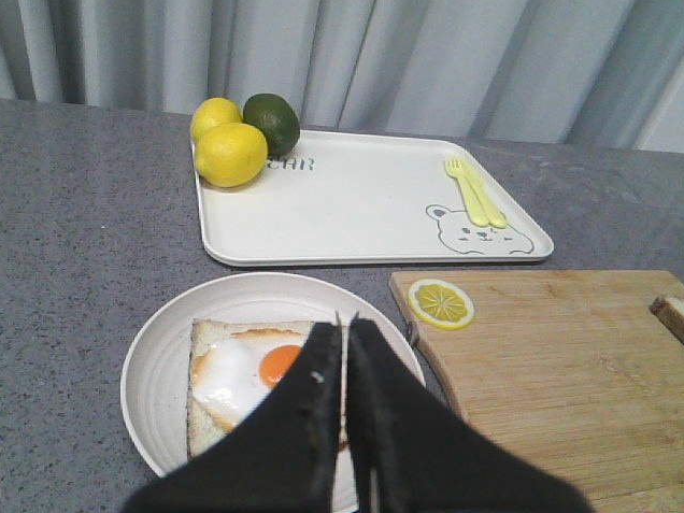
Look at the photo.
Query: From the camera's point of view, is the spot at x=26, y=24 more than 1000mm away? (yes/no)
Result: no
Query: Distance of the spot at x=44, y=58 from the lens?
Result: 607mm
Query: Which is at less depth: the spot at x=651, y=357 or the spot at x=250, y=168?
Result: the spot at x=651, y=357
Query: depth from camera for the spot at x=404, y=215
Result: 584mm
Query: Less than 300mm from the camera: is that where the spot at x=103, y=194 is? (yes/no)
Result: no
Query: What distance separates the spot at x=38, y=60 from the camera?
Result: 606mm
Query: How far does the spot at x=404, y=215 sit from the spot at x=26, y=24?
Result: 470mm
